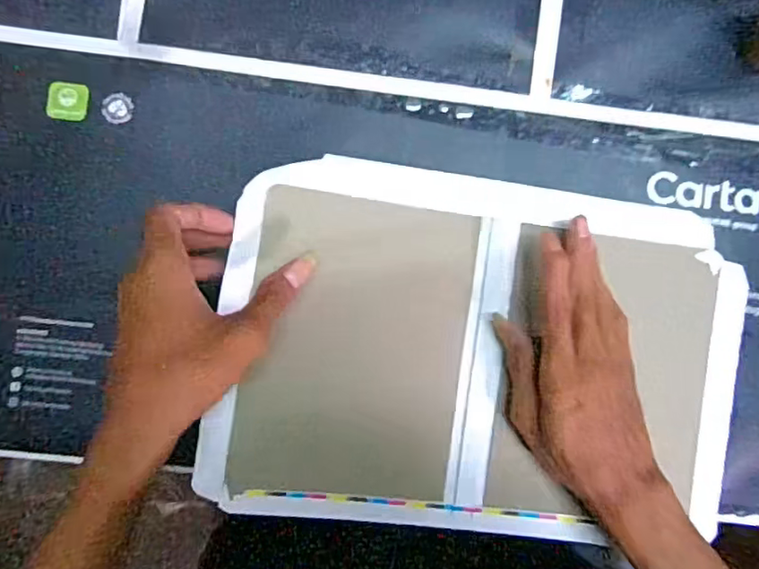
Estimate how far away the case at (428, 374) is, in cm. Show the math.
Edge pixels: (219, 308), (737, 377)
Actual size ≈ 35.7 cm
Size in the image = √((737 − 219)² + (377 − 308)²) = 523 px
Focal length ≈ 580 px
Distance = focal length × actual size / size in the image = 580 × 35.7 / 523 = 39.6 cm
